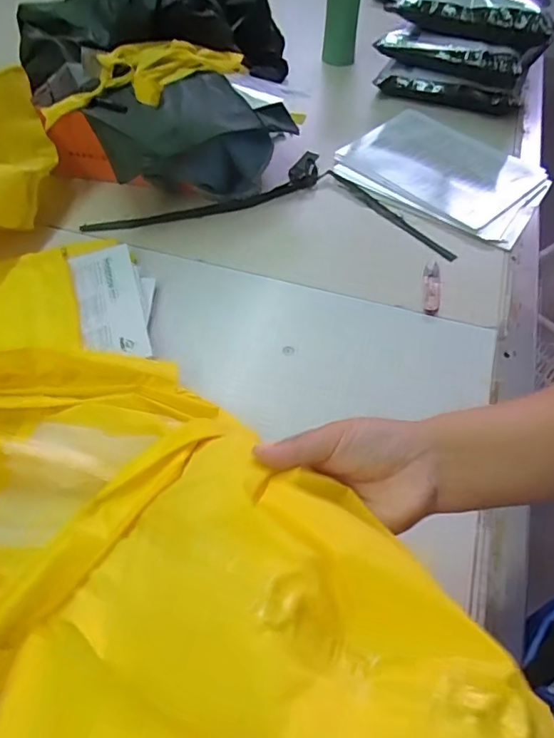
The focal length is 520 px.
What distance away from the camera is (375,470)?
32.2 cm

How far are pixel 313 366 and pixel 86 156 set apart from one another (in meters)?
0.51

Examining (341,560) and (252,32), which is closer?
(341,560)

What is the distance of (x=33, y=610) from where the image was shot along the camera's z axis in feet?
1.11

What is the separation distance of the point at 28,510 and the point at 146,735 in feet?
0.94

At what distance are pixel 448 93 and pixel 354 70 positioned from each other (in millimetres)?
203

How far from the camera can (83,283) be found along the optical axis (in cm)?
68.5

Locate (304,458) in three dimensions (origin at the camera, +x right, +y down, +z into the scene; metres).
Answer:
(0.017, 0.055, 0.321)

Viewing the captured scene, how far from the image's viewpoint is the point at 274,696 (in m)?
0.22

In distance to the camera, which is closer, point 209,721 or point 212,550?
point 209,721

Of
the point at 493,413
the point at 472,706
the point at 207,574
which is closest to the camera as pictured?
the point at 472,706

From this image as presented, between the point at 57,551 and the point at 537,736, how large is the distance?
0.28 meters

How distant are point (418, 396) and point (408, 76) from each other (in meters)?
0.73

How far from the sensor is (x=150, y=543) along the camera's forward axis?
12.28 inches

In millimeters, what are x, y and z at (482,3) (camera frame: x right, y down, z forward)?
(387, -689, 938)

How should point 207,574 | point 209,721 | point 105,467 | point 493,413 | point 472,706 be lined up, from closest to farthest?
point 472,706
point 209,721
point 207,574
point 493,413
point 105,467

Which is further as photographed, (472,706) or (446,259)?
(446,259)

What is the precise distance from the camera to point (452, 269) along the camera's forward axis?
2.478 feet

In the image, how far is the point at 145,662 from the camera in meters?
0.26

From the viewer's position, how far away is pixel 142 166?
0.73 metres

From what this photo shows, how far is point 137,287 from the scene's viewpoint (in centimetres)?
69.1

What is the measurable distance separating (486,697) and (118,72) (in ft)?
2.95

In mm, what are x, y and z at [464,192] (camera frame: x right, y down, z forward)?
(318, -300, 856)
